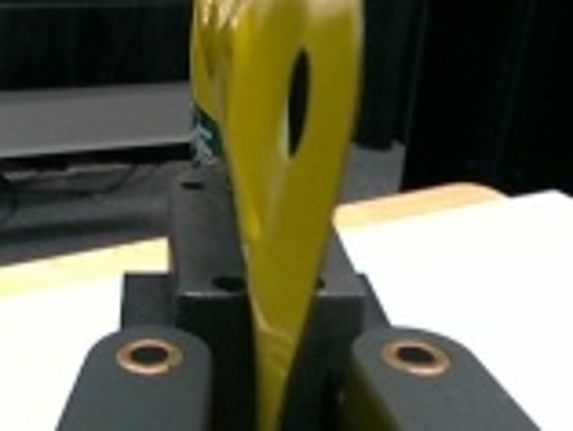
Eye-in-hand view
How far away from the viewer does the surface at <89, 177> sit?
215.3 cm
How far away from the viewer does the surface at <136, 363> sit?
7.5 cm
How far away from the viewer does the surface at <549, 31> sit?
141.3 cm
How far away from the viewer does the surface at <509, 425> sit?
6.7 cm
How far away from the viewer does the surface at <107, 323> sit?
42.9 cm
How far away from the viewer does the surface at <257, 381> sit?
8.4 cm
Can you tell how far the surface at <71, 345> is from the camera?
40.6 cm
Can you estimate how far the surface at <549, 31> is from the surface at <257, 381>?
143.8 cm
